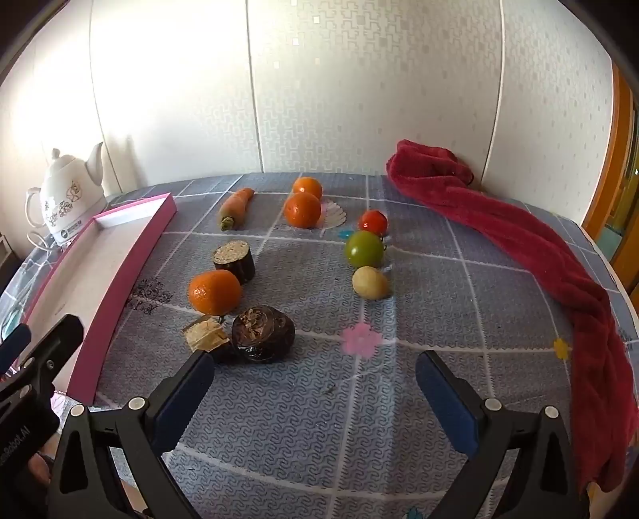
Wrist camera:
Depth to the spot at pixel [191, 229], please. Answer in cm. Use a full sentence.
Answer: The range from the camera to the spot at pixel [191, 229] is 27.8cm.
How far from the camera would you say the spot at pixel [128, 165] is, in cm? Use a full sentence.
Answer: The spot at pixel [128, 165] appears at a camera distance of 39.2cm.
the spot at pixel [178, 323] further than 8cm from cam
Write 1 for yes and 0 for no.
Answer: 1
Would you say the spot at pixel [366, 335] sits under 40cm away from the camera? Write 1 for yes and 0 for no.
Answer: 1
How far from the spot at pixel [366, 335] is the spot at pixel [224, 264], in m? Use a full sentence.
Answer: The vector from the spot at pixel [224, 264] to the spot at pixel [366, 335] has a length of 0.125m.
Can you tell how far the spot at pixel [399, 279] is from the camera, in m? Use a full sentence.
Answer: Relative to the camera, the spot at pixel [399, 279] sits at a depth of 0.207m.
